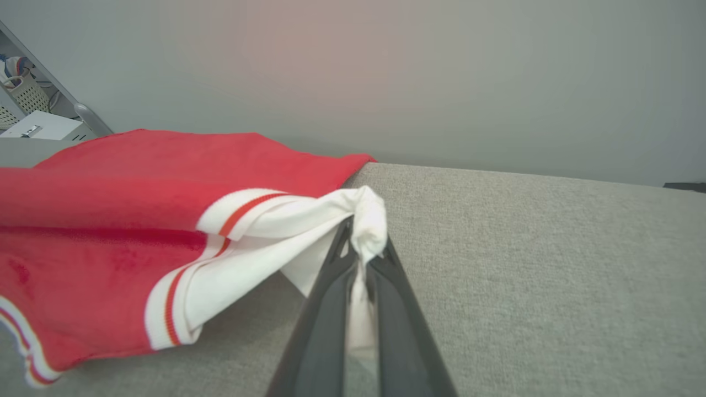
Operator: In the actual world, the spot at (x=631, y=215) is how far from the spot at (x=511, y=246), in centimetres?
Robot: Around 10.6 centimetres, point to point.
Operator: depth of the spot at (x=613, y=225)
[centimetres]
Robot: It's about 18.5 centimetres away.
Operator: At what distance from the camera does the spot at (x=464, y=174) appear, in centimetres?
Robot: It's roughly 22.4 centimetres from the lens.
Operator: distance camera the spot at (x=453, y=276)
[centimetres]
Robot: Somewhere near 16.1 centimetres.
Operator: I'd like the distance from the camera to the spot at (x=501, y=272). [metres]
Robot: About 0.162 metres.
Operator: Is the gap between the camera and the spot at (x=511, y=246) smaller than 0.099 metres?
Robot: nope
